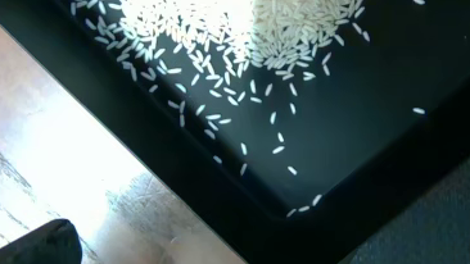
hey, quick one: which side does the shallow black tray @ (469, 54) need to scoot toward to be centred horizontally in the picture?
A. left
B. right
A.
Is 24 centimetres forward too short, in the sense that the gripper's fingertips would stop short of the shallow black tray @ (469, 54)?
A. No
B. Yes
A.
